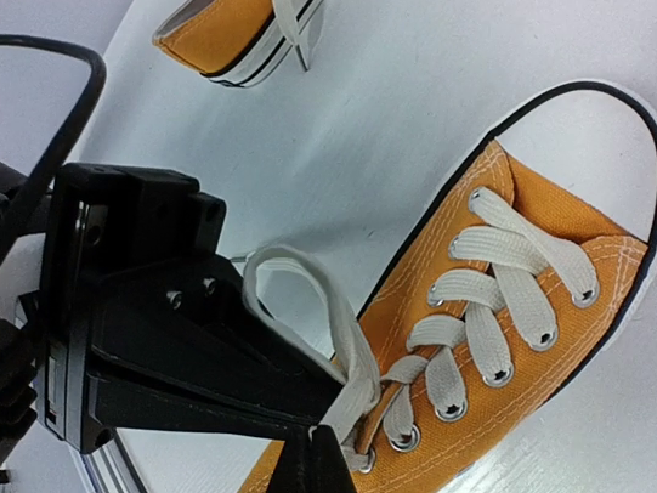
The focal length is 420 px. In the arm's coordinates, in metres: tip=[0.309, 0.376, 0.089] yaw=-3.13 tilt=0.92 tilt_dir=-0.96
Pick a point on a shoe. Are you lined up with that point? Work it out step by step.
Shoe: at (531, 259)
Where the gripper would land, going straight down: (379, 418)
Gap right in the picture ~ 0.047 m
Gap up in the picture ~ 0.044 m
Picture right, in the arm's axes = (cos(yaw), sin(yaw)) = (cos(-3.13), sin(-3.13)) = (-1.000, -0.012)
Picture up, in the arm's axes = (-sin(yaw), cos(yaw)) = (0.012, -1.000)
Move = gap right * picture right + gap up * picture up = 0.047 * (-1.000, -0.012) + 0.044 * (0.012, -1.000) = (-0.046, -0.045) m
New position = tip + move = (0.309, 0.376) + (-0.046, -0.045) = (0.263, 0.331) m
Distance to move = sqrt((-0.046)**2 + (-0.045)**2) = 0.064 m
Lined up (within 0.02 m)? 0.064 >= 0.02, so no
